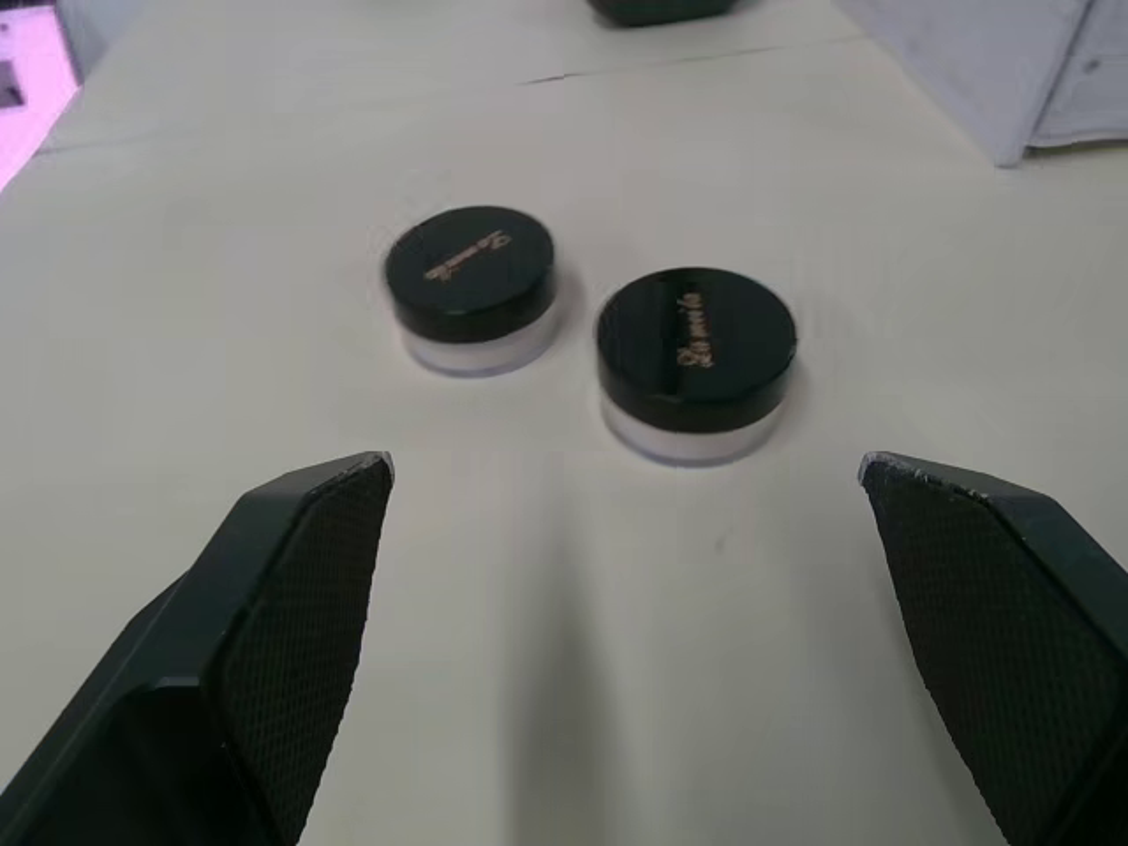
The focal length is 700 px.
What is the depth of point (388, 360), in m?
0.215
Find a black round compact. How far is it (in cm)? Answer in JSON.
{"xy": [695, 342], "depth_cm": 17.5}
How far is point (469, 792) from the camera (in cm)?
12.9
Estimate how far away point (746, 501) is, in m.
0.170
